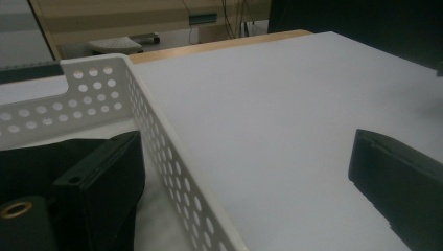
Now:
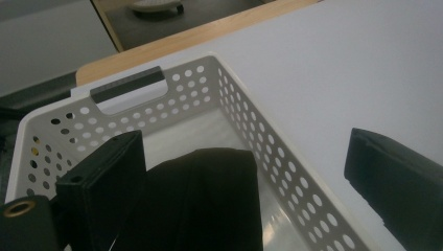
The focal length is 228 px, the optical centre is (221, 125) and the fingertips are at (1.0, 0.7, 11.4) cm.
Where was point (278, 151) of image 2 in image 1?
[168, 152]
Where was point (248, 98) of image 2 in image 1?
[147, 100]
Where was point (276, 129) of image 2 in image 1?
[167, 127]
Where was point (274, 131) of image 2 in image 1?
[164, 129]
